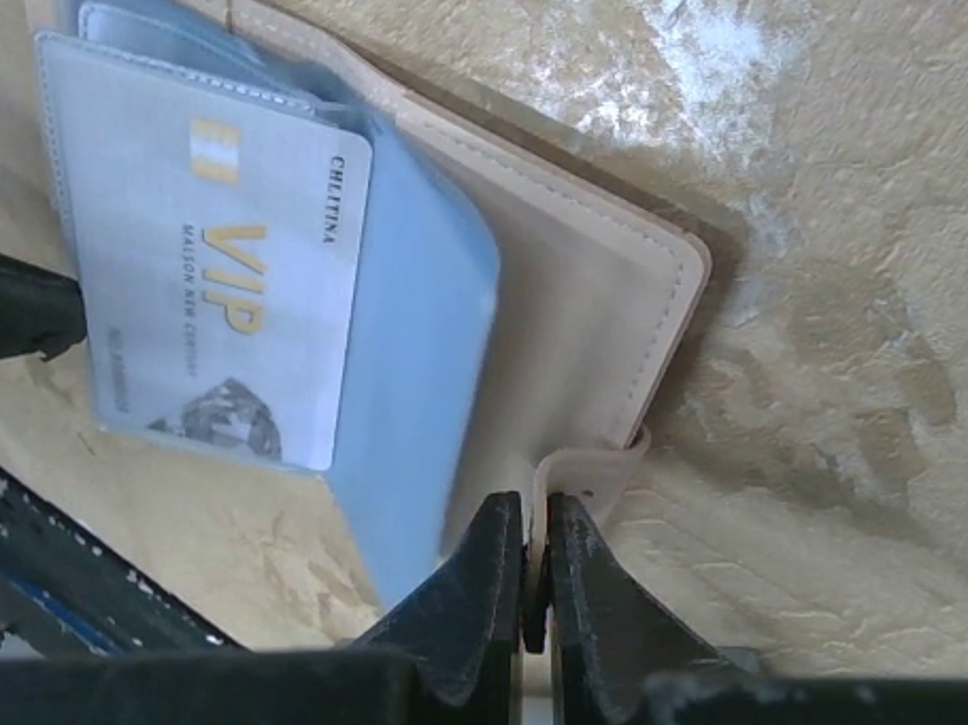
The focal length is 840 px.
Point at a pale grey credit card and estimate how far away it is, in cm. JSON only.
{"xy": [211, 196], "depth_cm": 15.0}
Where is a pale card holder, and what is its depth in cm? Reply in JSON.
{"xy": [522, 309], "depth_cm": 14.7}
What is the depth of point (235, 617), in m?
0.281
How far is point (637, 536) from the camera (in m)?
0.171
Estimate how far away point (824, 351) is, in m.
0.132
